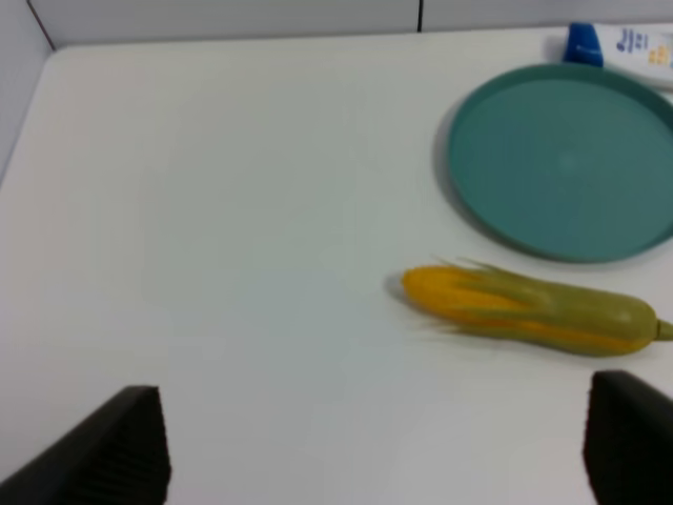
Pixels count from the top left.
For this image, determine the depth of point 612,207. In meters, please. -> 0.580 meters.
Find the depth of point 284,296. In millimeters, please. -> 545 millimeters.
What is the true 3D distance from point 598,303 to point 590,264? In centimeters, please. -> 7.3 centimeters.
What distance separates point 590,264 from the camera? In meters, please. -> 0.551 meters.
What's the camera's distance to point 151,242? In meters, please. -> 0.584 meters.
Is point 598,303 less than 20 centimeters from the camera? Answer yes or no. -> No.
